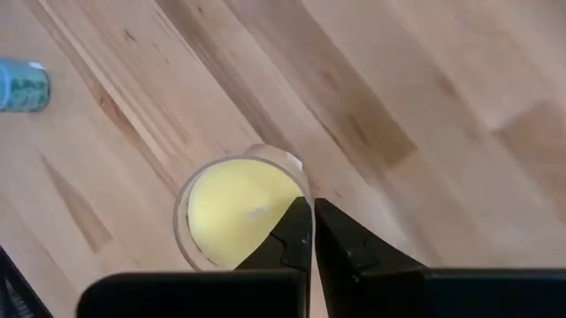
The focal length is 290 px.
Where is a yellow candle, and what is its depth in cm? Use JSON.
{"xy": [244, 193], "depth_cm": 11.2}
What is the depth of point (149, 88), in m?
0.246
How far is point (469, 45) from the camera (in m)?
0.187
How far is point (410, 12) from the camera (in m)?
0.192
